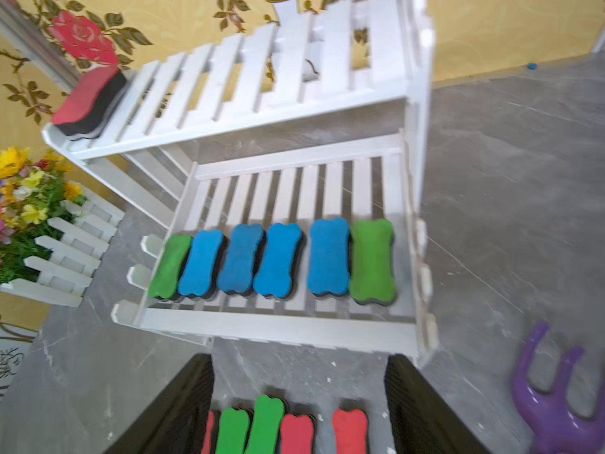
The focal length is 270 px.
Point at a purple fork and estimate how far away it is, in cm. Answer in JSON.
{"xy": [570, 434], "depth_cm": 24.7}
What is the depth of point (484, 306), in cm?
32.4
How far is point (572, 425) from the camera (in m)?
0.25
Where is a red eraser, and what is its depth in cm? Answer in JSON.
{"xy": [351, 422], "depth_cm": 29.3}
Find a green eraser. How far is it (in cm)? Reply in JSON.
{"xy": [373, 286], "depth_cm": 22.5}
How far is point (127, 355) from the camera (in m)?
0.44
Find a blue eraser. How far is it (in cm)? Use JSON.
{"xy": [330, 232], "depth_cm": 26.3}
